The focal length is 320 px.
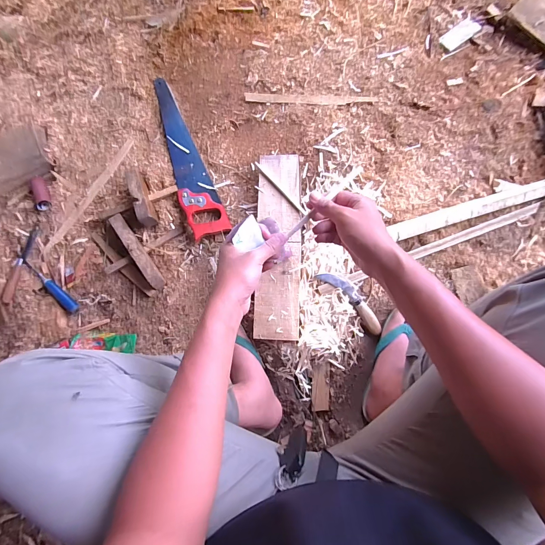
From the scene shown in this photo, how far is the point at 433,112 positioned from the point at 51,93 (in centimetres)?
100.9

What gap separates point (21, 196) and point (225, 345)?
0.780 meters

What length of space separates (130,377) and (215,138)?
1.973 ft

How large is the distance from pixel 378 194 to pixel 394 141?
145 mm

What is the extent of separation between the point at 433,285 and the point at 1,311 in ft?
3.084

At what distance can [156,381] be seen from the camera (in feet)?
1.418

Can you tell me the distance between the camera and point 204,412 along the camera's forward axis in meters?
0.359

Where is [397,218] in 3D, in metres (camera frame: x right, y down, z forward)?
(0.282, -0.124, 0.714)

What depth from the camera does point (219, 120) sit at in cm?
78.8

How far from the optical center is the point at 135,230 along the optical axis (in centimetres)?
76.9

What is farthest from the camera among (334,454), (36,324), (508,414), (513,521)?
(36,324)

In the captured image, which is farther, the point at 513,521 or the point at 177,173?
the point at 177,173

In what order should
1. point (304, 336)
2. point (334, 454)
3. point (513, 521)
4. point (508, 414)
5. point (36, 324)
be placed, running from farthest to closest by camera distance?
1. point (36, 324)
2. point (304, 336)
3. point (334, 454)
4. point (513, 521)
5. point (508, 414)

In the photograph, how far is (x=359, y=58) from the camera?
782 mm

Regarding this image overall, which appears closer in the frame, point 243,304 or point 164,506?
point 164,506

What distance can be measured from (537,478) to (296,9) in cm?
100.4

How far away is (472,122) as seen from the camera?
732 mm

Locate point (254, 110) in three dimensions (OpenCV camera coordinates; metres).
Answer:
(-0.046, -0.405, 0.782)

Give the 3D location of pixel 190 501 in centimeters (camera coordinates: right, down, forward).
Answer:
(-8.0, 22.4, 32.1)

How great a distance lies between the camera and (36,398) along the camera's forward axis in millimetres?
331

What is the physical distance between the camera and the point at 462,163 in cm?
72.9

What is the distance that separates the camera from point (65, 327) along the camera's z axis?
750 millimetres

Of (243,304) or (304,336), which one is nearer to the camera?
(243,304)
